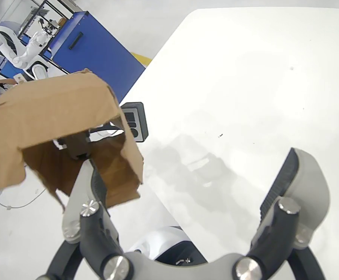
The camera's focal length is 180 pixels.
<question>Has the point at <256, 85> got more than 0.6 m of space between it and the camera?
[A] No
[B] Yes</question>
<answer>A</answer>
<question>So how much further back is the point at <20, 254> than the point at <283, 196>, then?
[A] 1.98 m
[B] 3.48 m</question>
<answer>A</answer>
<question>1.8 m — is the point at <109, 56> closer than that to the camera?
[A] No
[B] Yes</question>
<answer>B</answer>
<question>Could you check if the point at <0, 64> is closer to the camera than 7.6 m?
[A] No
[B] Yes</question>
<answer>B</answer>
